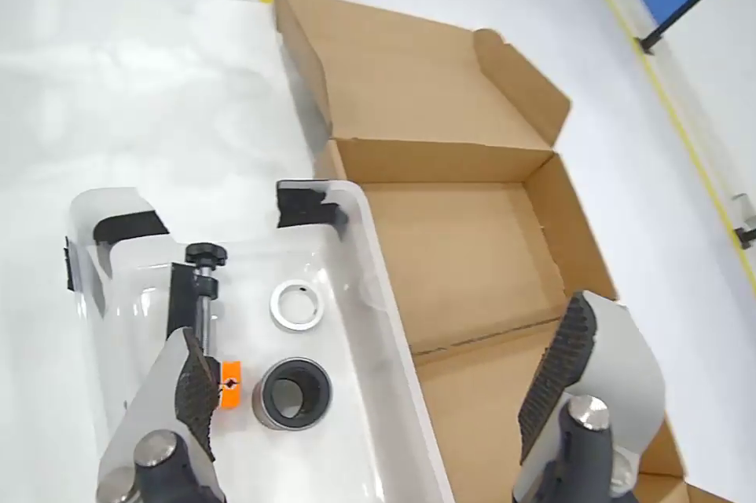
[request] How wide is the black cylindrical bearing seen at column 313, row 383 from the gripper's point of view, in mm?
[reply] The breadth of the black cylindrical bearing seen at column 313, row 383 is about 61 mm.
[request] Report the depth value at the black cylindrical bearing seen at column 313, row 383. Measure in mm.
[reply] The estimated depth of the black cylindrical bearing seen at column 313, row 383 from the camera is 306 mm.
